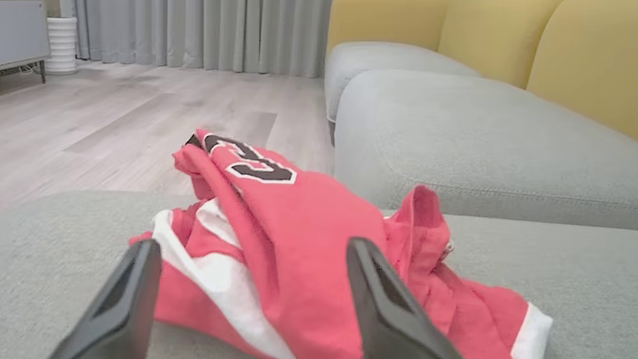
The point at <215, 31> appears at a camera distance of 3.619 meters.
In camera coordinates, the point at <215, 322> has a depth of 0.227 meters.
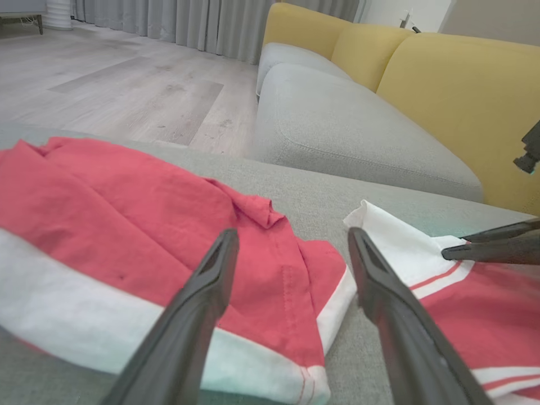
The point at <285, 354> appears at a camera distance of 0.129 meters.
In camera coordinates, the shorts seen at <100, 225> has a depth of 0.135 meters.
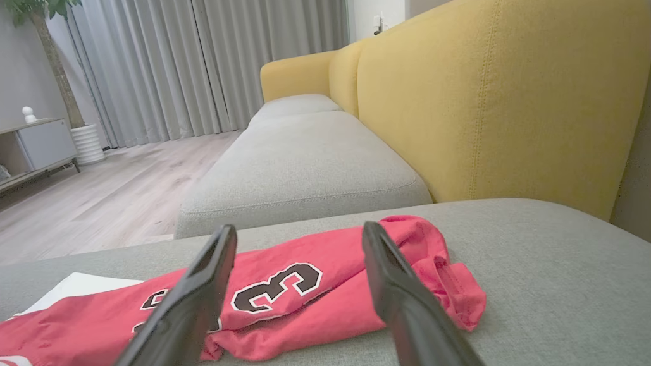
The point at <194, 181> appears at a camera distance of 1.936 meters.
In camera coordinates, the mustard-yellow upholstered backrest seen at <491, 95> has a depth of 0.538 meters.
